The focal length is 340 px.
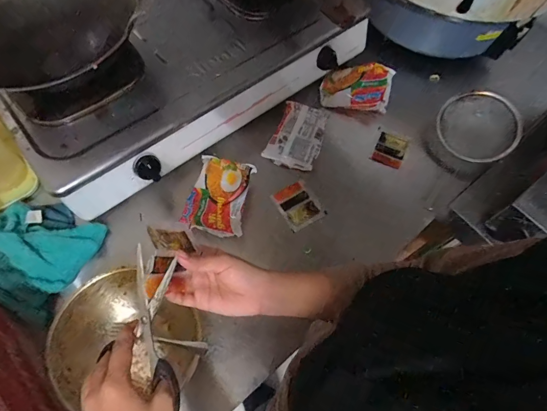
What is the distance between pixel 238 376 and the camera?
48.9 centimetres

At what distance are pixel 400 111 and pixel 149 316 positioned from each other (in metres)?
0.731

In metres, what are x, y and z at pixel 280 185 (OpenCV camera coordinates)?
(0.016, -0.046, 0.772)

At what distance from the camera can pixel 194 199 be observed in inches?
22.85

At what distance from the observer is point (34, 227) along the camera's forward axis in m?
0.525

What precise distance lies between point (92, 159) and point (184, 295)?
311mm

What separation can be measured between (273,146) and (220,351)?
37.4cm

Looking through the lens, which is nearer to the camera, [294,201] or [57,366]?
[57,366]

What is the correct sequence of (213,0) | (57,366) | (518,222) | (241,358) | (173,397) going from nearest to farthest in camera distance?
(173,397)
(57,366)
(241,358)
(518,222)
(213,0)

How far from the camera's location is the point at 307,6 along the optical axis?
0.600m

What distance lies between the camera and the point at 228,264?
0.335m

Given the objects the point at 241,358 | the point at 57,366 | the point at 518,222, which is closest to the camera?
the point at 57,366

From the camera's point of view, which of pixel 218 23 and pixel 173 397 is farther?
pixel 218 23

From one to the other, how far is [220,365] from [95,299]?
20.8 cm

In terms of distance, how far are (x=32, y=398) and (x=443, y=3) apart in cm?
92.3

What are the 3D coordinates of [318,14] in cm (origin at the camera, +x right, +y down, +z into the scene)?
(7.7, -33.4, 59.9)

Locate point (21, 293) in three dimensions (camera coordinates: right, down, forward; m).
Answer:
(-0.376, 0.130, 0.487)

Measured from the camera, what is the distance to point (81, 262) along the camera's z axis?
535mm

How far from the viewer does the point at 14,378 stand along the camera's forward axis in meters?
0.387

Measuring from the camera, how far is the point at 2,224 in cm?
51.4

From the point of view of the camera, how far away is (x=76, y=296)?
0.460 metres

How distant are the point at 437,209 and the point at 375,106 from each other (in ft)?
0.835

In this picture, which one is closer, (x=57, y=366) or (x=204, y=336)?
(x=57, y=366)
